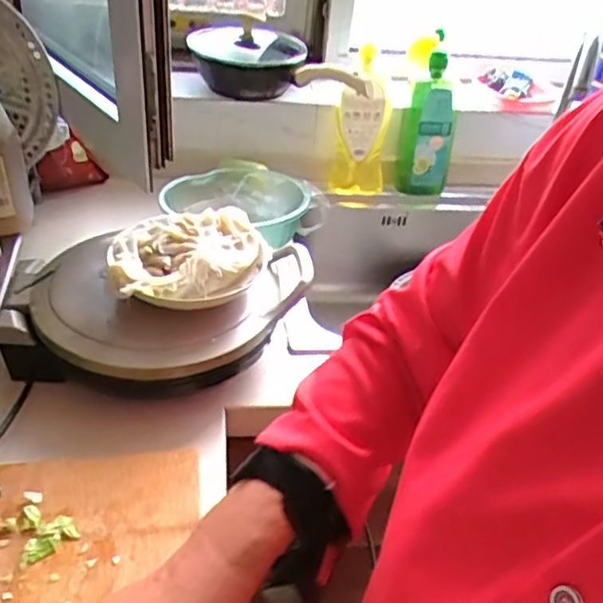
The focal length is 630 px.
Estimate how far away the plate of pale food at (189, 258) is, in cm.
70.1
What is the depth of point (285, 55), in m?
0.974
